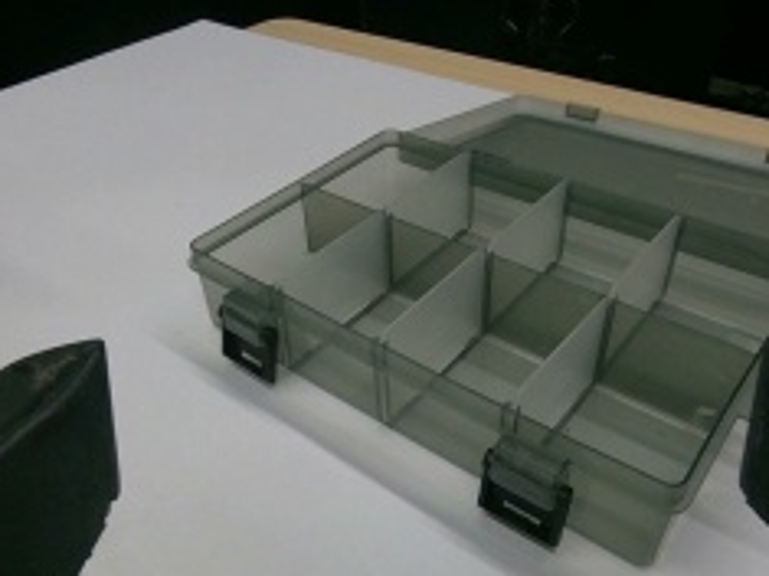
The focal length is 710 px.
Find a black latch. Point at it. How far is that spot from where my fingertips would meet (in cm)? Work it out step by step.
Where the fingertips would meet: at (421, 367), depth ≈ 11.2 cm
Black latch: at (528, 495), depth ≈ 20.5 cm
Ahead = object depth - fingertip depth = 20.5 - 11.2 = 9.3 cm
Right of the fingertips ≈ 3.8 cm
Down from the fingertips ≈ 4.2 cm
Distance = sqrt(ahead^2 + right^2 + down^2) = sqrt(9.3^2 + 3.8^2 + 4.2^2) = 10.9 cm
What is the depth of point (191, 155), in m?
0.432
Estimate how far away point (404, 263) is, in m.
0.300
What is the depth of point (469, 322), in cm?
27.6
